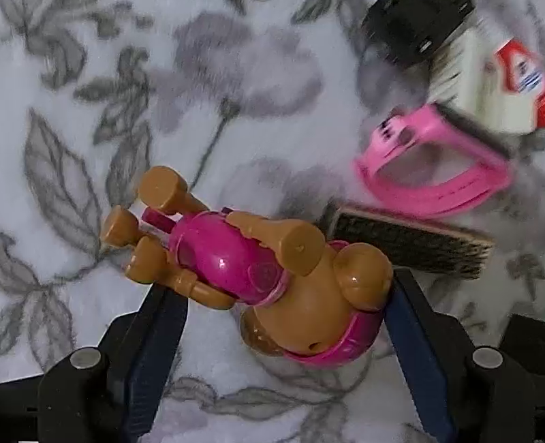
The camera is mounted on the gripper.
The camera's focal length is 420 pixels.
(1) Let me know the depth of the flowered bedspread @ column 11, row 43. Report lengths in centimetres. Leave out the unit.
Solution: 14.1
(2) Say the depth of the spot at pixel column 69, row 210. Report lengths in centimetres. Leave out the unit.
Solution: 14.7
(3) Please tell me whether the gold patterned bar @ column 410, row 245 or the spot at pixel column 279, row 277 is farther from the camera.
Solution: gold patterned bar @ column 410, row 245
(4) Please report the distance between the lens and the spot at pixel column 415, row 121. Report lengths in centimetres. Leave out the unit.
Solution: 14.5
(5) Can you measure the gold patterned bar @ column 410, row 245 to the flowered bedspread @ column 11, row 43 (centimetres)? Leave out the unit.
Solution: 18.8
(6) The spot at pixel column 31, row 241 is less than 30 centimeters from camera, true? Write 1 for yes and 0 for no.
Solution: 1
